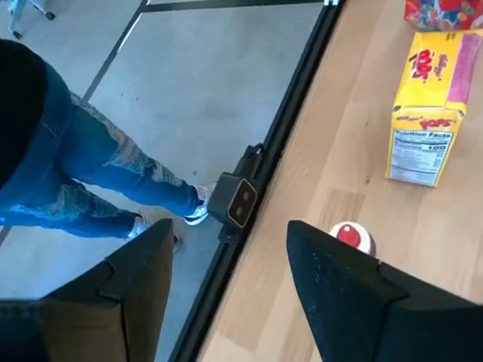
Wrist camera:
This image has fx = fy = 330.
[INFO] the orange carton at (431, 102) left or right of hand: Right.
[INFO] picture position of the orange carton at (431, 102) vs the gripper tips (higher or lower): Higher.
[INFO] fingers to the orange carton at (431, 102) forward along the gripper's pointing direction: 12.1 centimetres.
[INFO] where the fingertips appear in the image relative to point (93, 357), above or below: Above.
